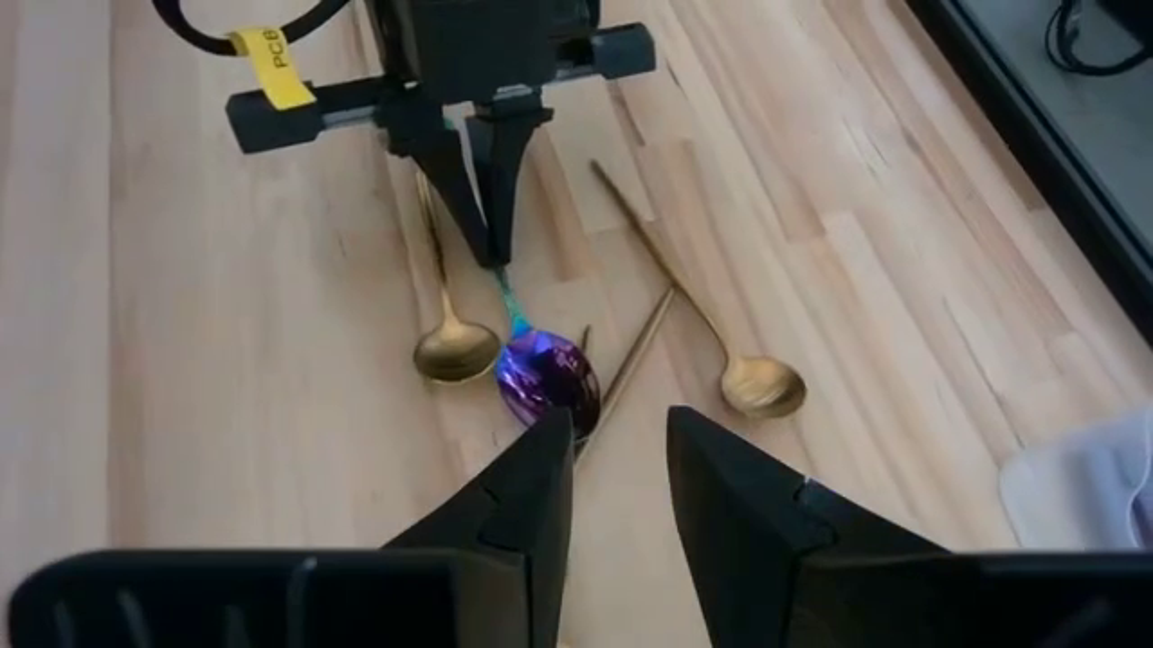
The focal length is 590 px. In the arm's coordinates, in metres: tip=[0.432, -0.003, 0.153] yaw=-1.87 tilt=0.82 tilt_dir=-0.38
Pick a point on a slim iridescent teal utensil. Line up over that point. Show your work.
Slim iridescent teal utensil: pixel (546, 378)
Spot straight below the gripper: (564, 534)
Gap right in the image ≈ -0.010 m
Gap up in the image ≈ 0.061 m
Image right, in the arm's axes = (cos(yaw), sin(yaw)) = (cos(-1.87), sin(-1.87)) = (-0.295, -0.956)
Image up, in the arm's axes = (-sin(yaw), cos(yaw)) = (0.956, -0.295)
Move = gap right · image right + gap up · image up = -0.010 · (-0.295, -0.956) + 0.061 · (0.956, -0.295) = (0.061, -0.008) m
New position = tip + move = (0.432, -0.003) + (0.061, -0.008) = (0.493, -0.011) m
Distance to move = √(0.061² + (-0.008)²) = 0.062 m
Lined up already (within 0.02 m)? 0.062 ≥ 0.02, so no
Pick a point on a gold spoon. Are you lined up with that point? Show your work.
Gold spoon: pixel (762, 384)
Spot straight below the gripper: (564, 534)
Gap right in the image ≈ 0.094 m
Gap up in the image ≈ 0.069 m
Image right, in the arm's axes = (cos(yaw), sin(yaw)) = (cos(-1.87), sin(-1.87)) = (-0.295, -0.956)
Image up, in the arm's axes = (-sin(yaw), cos(yaw)) = (0.956, -0.295)
Move = gap right · image right + gap up · image up = 0.094 · (-0.295, -0.956) + 0.069 · (0.956, -0.295) = (0.038, -0.110) m
New position = tip + move = (0.432, -0.003) + (0.038, -0.110) = (0.470, -0.113) m
Distance to move = √(0.038² + (-0.110)²) = 0.116 m
Lined up (within 0.02 m)? 0.116 ≥ 0.02, so no
